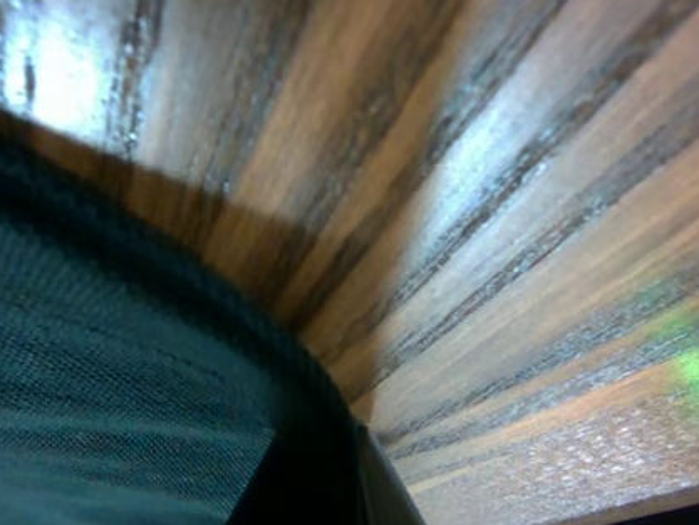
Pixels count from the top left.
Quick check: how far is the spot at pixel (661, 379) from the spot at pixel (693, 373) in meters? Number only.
0.004
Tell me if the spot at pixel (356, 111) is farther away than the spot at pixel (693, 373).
no
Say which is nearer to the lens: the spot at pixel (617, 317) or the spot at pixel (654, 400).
spot at pixel (617, 317)
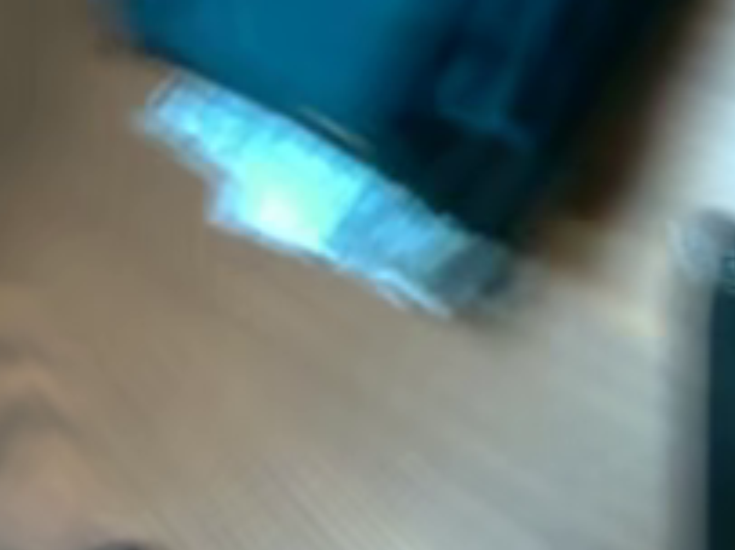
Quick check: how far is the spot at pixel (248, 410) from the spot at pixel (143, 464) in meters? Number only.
0.081
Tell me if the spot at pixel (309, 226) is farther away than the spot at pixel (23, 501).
no
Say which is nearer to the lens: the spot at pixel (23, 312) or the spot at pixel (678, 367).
spot at pixel (678, 367)
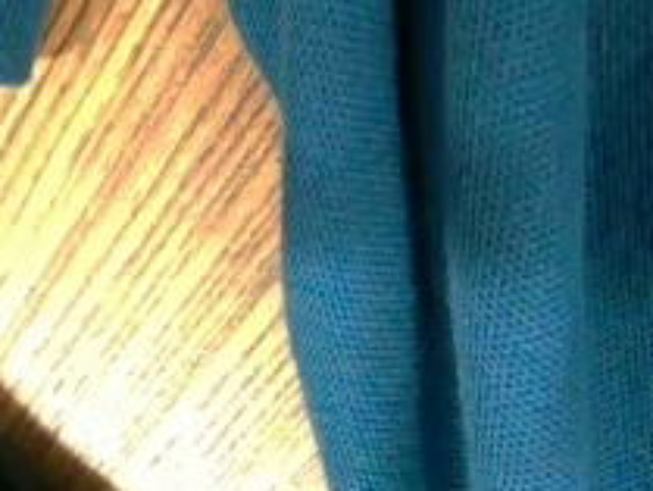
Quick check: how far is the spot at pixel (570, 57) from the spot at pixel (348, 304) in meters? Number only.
0.037
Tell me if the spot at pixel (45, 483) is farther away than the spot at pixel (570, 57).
yes
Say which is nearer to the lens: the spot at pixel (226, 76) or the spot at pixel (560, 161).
spot at pixel (560, 161)
